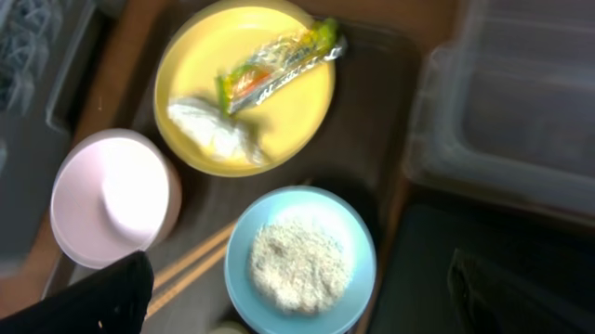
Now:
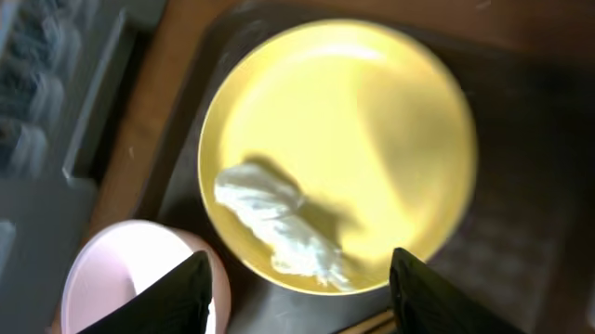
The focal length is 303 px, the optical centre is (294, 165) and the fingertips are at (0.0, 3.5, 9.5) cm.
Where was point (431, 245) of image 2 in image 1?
[312, 132]
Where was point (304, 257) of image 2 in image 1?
[230, 141]
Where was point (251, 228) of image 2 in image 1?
[192, 131]
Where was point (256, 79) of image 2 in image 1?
[195, 46]
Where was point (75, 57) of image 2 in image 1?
[57, 27]
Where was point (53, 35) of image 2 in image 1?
[42, 8]
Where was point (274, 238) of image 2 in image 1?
[209, 133]
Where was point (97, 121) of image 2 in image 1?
[72, 79]
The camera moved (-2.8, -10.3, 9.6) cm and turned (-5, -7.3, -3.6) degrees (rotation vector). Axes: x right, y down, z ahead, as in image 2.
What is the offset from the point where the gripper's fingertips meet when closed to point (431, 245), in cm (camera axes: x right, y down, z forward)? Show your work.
In image 1: (312, 132)
Lens distortion: small
Corrected for the turn = (312, 132) rotated by (5, 7.3, 3.6) degrees = (355, 107)
Disparity in y = 107 - 245 = -138 px
Pixels from centre = 107 - 165 = -58 px
Depth = (focal length × move down - pixels from centre × move ahead) / disparity = (303 × (-10.3) - (-58) × 9.6) / (-138) = (-3120.9 - (-556.8)) / (-138) = -2564.1 / (-138) = 18.6 cm
Right of the camera = (x - centre x) × depth / focal length = (431 - 294) × 18.6 / 303 = 8.4 cm
Down from the camera = (y - centre y) × depth / focal length = (245 - 165) × 18.6 / 303 = 4.9 cm
From the fingertips = (right, down, depth) - fingertips = (8.4, 4.9, 18.6) - (0.0, 3.5, 9.5) = (8.4, 1.4, 9.1) cm
Is that point where the fingertips would close? no
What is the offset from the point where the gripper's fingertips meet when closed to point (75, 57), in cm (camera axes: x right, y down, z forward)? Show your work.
In image 1: (57, 27)
Lens distortion: small
Corrected for the turn = (57, 27) rotated by (5, 7.3, 3.6) degrees = (114, -6)
Disparity in y = -6 - 57 = -63 px
Pixels from centre = -6 - 165 = -171 px
Depth = (focal length × move down - pixels from centre × move ahead) / disparity = (303 × (-10.3) - (-171) × 9.6) / (-63) = (-3120.9 - (-1641.6)) / (-63) = -1479.3 / (-63) = 23.5 cm
Right of the camera ≈ -17.2 cm
Down from the camera ≈ -8.6 cm
From the fingertips = (right, down, depth) - fingertips = (-17.2, -8.6, 23.5) - (0.0, 3.5, 9.5) = (-17.2, -12.1, 14.0) cm
Is that point where the fingertips would close? no
